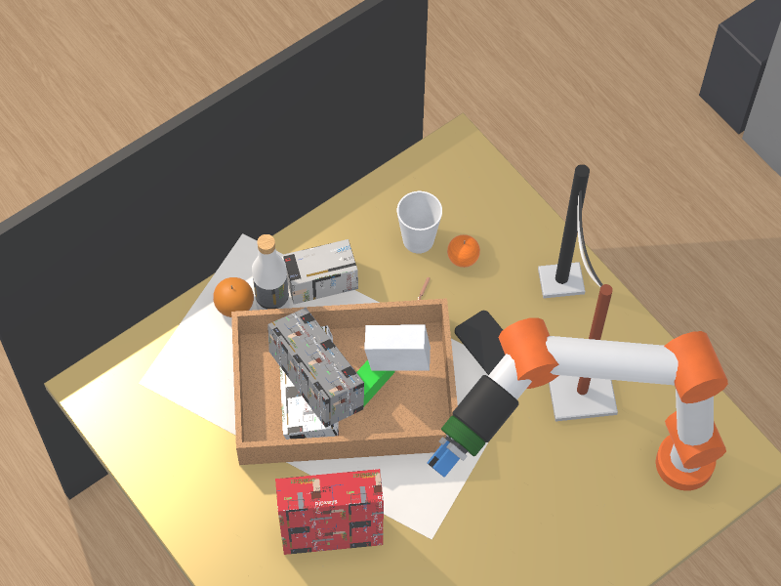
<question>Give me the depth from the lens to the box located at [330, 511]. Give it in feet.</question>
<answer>Roughly 9.3 feet from the viewpoint.</answer>
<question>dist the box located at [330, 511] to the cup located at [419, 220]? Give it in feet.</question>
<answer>The distance is about 2.2 feet.</answer>
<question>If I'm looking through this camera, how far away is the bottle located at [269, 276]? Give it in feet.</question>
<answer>Looks like 10.1 feet.</answer>
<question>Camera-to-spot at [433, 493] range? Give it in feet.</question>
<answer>I'd say 10.0 feet.</answer>
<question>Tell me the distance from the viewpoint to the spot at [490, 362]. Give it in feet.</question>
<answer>Somewhere near 10.4 feet.</answer>
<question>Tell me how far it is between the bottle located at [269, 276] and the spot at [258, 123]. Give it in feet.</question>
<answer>Somewhere around 1.0 feet.</answer>
